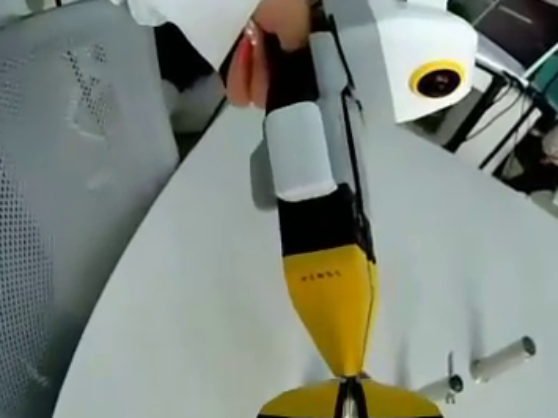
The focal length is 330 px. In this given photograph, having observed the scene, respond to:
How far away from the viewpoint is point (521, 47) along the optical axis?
1.595 ft

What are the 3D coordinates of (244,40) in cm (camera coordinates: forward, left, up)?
(15.4, 2.0, 8.5)

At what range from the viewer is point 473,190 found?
1.508 ft

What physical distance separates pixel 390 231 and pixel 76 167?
0.977ft

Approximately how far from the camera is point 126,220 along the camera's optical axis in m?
0.261

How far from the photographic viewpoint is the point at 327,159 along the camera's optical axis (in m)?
0.107

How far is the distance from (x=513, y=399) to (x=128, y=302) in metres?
0.347

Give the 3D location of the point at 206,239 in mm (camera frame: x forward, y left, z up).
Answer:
(262, 58, -24)

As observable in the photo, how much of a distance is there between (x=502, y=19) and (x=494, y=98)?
0.212 m

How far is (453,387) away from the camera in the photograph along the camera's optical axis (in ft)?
0.521

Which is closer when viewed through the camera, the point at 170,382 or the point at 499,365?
the point at 170,382

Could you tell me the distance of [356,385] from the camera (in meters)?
0.103

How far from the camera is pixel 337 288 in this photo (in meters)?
0.105

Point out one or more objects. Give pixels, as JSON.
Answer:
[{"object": "thin cotter pin", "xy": [348, 407]}]

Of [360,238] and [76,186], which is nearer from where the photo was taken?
[360,238]

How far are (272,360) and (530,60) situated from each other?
2.153ft

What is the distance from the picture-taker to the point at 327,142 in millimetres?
108

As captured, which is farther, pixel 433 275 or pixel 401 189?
pixel 401 189
